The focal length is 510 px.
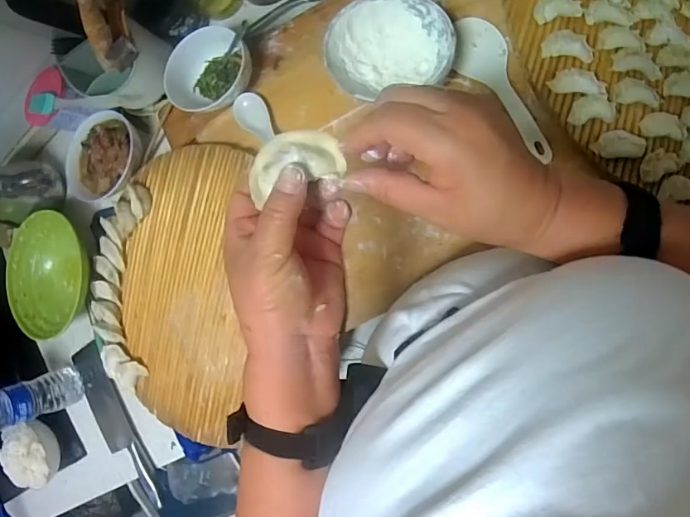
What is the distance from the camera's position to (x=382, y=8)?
527 millimetres

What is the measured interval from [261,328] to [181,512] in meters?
0.704

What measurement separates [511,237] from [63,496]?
0.937 meters

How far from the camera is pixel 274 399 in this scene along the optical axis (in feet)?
1.043

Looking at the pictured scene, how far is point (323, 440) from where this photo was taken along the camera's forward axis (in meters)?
0.327

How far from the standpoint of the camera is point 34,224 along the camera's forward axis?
2.329 feet

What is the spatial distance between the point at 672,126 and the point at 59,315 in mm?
871

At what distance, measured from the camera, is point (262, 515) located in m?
0.328

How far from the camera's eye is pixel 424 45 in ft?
1.744

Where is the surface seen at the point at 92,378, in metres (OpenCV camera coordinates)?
(-0.432, 0.183, 0.775)

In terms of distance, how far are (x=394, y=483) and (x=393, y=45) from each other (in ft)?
1.569

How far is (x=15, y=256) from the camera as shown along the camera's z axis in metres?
0.728

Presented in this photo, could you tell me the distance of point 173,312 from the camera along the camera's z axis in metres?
0.660

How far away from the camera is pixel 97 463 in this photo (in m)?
0.764

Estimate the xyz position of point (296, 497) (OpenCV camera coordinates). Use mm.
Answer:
(-34, 164, 324)

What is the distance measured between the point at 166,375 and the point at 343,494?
0.495 meters

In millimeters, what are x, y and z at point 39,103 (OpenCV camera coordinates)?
(-420, -246, 604)
